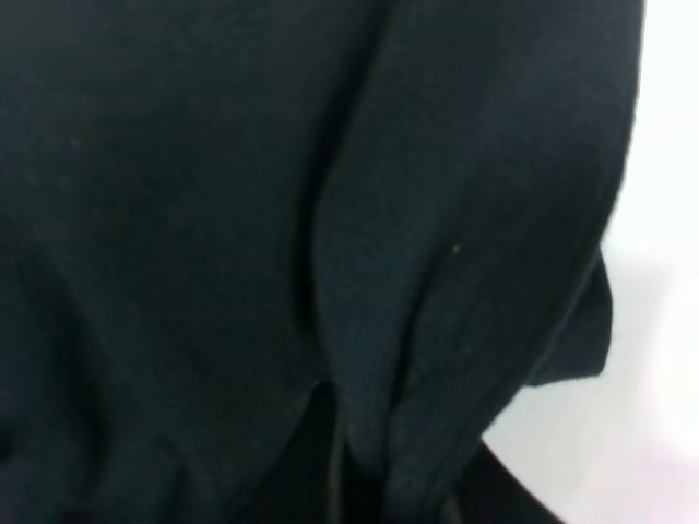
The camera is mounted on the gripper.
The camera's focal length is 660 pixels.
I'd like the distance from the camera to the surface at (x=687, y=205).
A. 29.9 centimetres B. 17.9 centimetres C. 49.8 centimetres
B. 17.9 centimetres
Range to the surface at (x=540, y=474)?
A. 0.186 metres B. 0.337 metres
A. 0.186 metres
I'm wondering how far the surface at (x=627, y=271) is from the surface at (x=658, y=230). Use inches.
0.5 inches.
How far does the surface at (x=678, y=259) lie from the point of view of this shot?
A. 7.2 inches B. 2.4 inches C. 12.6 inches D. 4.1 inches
A. 7.2 inches
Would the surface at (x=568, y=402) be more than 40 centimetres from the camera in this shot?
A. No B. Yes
A. No
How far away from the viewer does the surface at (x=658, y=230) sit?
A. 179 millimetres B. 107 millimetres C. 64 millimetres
A. 179 millimetres
